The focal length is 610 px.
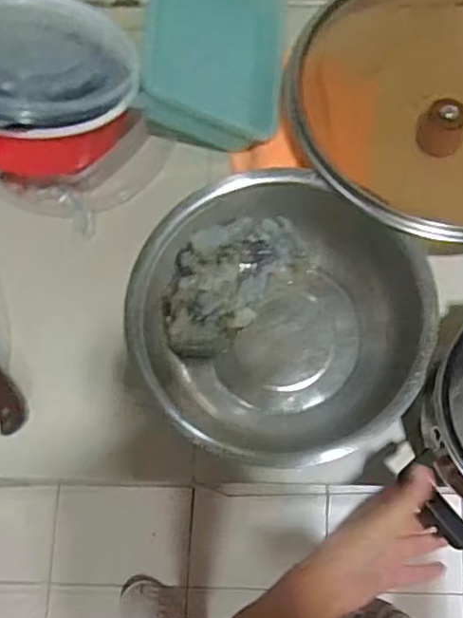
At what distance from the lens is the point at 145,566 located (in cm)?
125.3

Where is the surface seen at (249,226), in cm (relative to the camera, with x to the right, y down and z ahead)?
(2.0, -7.6, 62.1)

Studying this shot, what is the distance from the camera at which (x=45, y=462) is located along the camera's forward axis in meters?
0.618

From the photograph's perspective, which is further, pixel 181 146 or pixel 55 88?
pixel 181 146

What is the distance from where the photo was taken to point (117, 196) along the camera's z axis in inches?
27.26

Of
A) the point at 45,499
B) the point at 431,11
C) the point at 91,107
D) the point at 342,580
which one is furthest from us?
the point at 45,499

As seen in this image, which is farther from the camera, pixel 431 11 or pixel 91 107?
pixel 431 11

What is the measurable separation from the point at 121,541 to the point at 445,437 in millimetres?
993

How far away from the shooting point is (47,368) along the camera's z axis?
64.4 centimetres

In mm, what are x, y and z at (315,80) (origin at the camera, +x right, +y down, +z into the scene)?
(91, -231, 675)

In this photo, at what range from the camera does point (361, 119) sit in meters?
0.680

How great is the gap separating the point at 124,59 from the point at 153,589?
982 millimetres

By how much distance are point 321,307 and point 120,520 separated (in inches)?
34.28

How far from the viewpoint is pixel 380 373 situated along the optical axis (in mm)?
577

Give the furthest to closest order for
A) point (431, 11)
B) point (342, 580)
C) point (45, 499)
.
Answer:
point (45, 499)
point (431, 11)
point (342, 580)

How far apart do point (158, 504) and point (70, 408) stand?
72.3cm

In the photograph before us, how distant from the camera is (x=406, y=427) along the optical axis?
1.884ft

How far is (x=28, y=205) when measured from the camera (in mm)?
689

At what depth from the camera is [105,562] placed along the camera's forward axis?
1272 millimetres

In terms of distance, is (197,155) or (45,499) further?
(45,499)

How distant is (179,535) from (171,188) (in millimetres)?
831

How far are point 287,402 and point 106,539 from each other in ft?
2.852

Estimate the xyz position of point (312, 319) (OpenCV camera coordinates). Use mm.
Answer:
(87, 15, 637)
